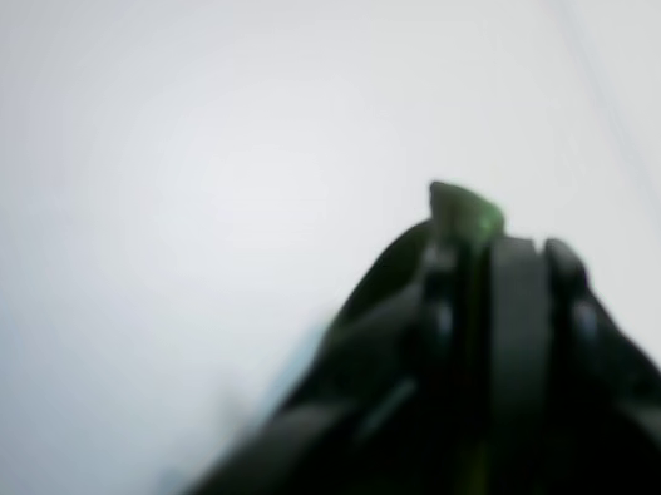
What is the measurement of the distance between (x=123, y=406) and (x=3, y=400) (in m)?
0.03

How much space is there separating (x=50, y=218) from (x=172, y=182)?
3.4 cm

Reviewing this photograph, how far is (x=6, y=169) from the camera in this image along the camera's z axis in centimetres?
21.4

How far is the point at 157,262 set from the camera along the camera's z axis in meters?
0.22

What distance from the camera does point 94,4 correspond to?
0.760ft

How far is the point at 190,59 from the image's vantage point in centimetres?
23.5

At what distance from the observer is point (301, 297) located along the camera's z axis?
0.22 metres

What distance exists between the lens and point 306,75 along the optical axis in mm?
244

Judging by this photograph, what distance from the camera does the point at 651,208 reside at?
26.9 cm

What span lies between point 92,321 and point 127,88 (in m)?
0.07

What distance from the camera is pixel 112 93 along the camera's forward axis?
0.23 meters

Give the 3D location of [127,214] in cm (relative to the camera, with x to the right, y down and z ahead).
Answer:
(-5.6, -0.8, 21.8)

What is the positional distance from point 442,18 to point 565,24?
5.7 cm

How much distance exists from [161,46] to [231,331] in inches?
3.56

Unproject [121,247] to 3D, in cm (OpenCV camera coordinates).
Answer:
(-5.8, 0.1, 21.5)

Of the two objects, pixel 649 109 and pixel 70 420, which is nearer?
pixel 70 420

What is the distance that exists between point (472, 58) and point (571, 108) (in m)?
0.05

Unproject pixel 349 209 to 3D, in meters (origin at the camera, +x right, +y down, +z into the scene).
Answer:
(0.007, -0.012, 0.235)

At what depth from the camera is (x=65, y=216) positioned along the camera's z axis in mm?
214
